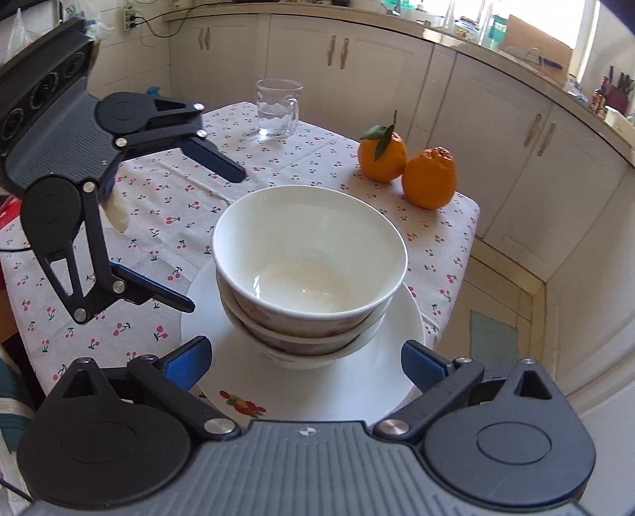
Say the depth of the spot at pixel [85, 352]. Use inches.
8

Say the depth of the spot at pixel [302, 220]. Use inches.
8

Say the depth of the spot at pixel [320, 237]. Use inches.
8

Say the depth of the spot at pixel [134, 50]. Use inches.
46

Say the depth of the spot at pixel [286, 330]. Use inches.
5

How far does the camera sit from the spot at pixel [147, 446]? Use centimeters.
4

